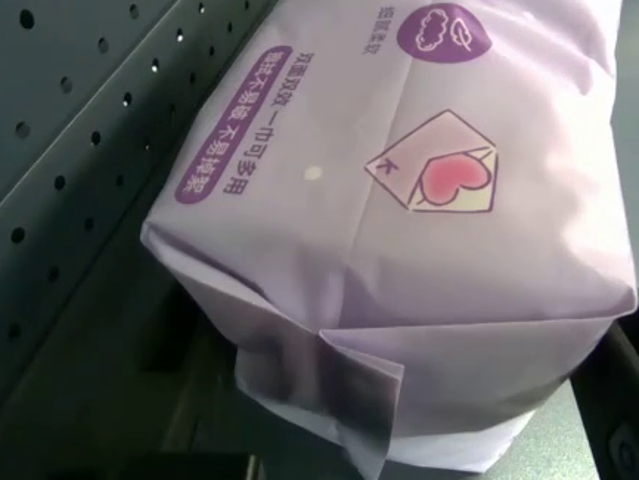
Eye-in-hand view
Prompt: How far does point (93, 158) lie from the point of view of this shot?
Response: 0.193 m

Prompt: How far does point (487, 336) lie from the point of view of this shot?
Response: 0.073 m

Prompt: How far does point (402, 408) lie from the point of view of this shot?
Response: 0.091 m

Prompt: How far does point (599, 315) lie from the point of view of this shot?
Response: 0.070 m

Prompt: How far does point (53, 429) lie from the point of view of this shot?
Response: 0.168 m

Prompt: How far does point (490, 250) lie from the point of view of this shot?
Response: 0.074 m

